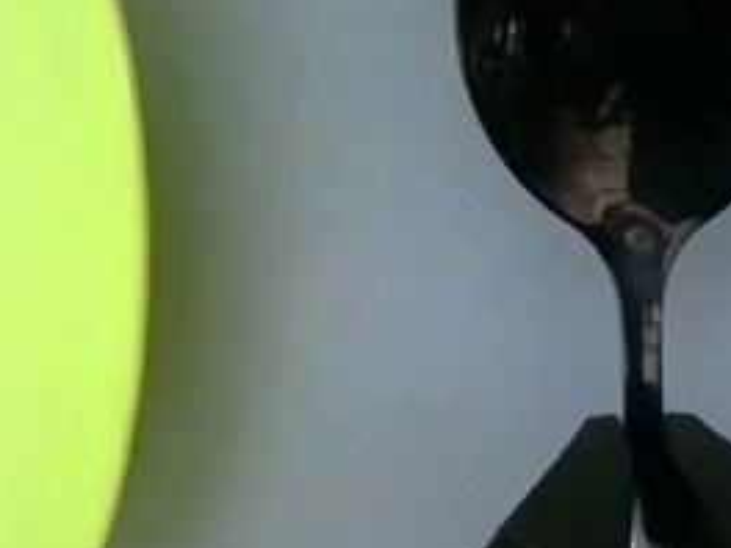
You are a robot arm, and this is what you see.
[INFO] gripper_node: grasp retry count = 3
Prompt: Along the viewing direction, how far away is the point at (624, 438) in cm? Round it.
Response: 9 cm

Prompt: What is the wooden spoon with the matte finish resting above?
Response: The spoon is shiny and dark, not matte wood; it's over a pale grey surface.

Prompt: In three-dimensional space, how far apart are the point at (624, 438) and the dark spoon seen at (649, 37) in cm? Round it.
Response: 4 cm

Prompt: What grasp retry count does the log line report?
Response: The log line reports a grasp retry count of 3.

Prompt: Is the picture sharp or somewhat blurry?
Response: The picture is somewhat blurry and low in detail.

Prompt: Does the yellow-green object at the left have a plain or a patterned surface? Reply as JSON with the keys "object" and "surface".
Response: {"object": "yellow-green object", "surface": "plain"}

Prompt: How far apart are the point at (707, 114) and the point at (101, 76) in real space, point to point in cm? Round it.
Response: 8 cm

